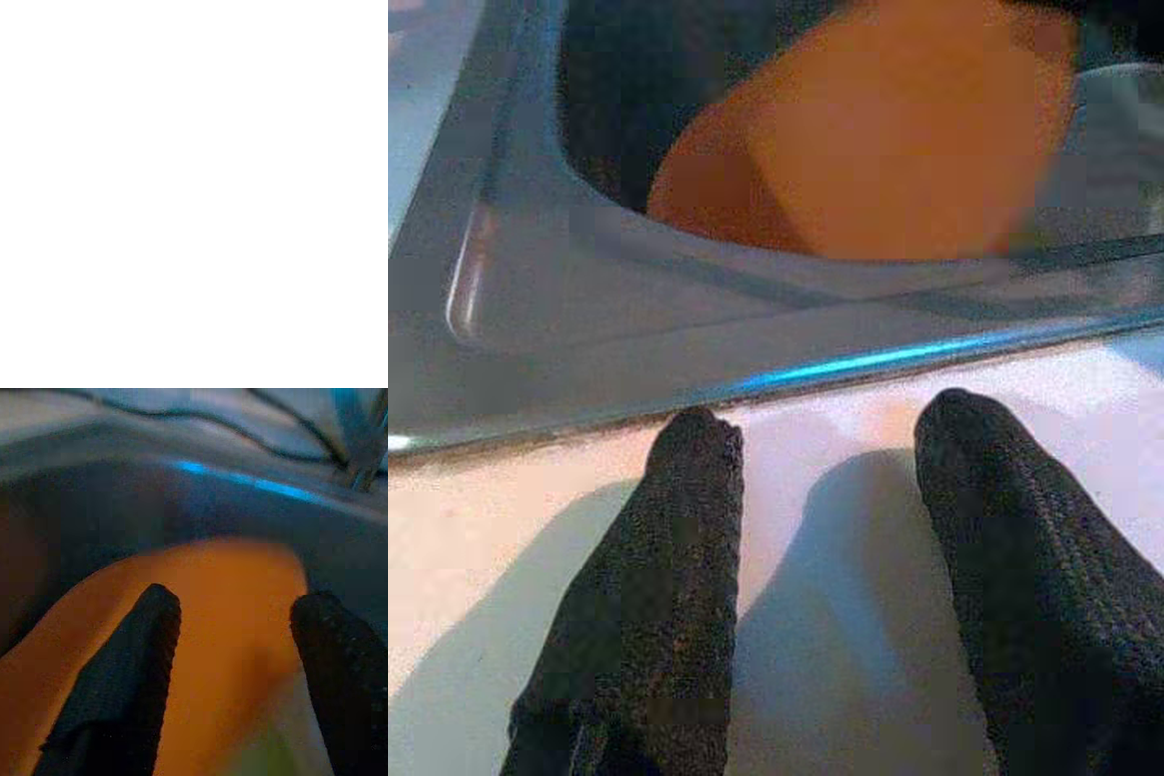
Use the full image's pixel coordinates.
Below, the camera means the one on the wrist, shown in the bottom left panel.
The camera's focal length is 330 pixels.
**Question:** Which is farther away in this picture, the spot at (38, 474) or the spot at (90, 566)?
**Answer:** The spot at (90, 566)

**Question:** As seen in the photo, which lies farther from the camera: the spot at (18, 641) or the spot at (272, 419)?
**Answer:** The spot at (272, 419)

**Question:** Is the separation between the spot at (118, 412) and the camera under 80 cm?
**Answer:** Yes

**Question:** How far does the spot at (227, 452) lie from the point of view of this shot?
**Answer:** 31.3 cm

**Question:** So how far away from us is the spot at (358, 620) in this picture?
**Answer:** 7.7 cm

